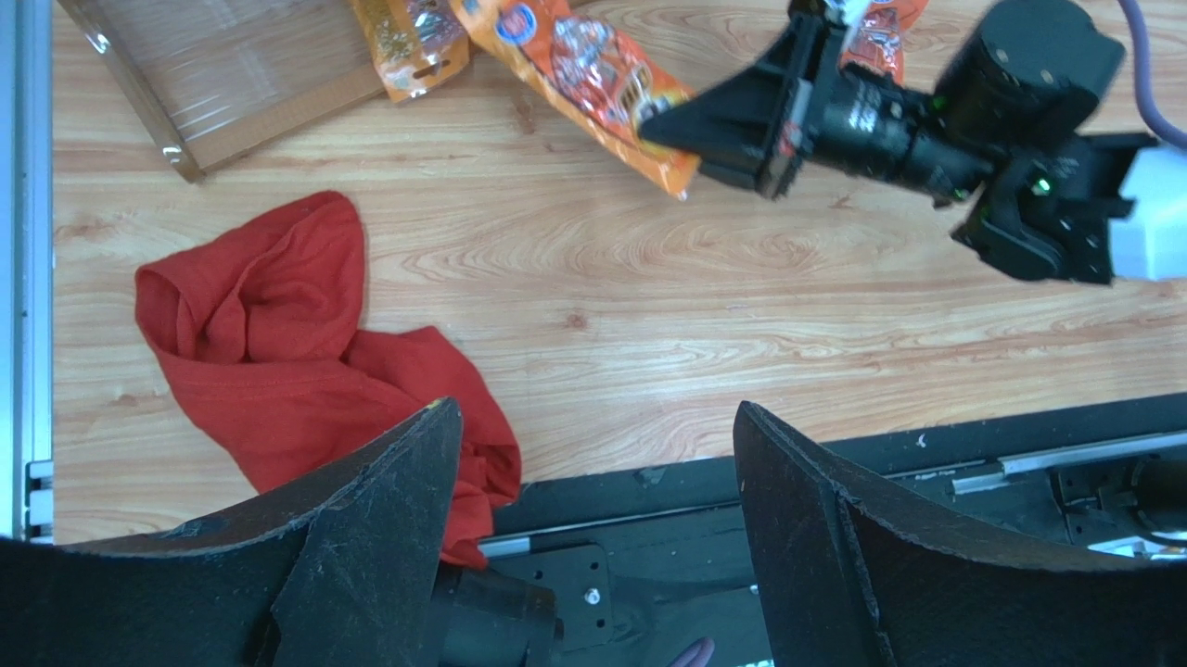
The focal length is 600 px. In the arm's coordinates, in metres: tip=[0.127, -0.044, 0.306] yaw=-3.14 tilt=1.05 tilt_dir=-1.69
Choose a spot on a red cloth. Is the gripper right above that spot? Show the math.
Red cloth: pixel (265, 348)
Spot straight below the gripper: (518, 430)
Gap right in the picture: about -0.161 m
Gap up in the picture: about 0.046 m
Picture right, in the arm's axes = (cos(yaw), sin(yaw)) = (cos(-3.14), sin(-3.14)) = (-1.000, -0.002)
Picture up, in the arm's axes = (-sin(yaw), cos(yaw)) = (0.002, -1.000)
Move = gap right * picture right + gap up * picture up = -0.161 * (-1.000, -0.002) + 0.046 * (0.002, -1.000) = (0.161, -0.046) m
New position = tip + move = (0.127, -0.044) + (0.161, -0.046) = (0.288, -0.090) m
Distance to move = sqrt(0.161^2 + (-0.046)^2) = 0.167 m
Lined up (within 0.02 m)? 0.167 >= 0.02, so no
